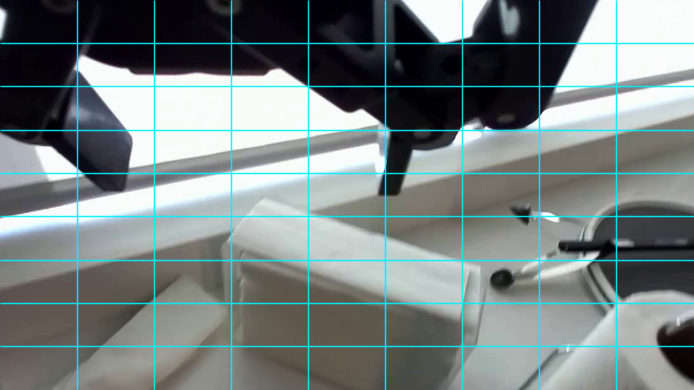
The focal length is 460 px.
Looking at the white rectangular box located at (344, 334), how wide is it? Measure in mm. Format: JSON {"estimate_mm": 260}
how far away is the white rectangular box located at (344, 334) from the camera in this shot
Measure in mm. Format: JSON {"estimate_mm": 482}
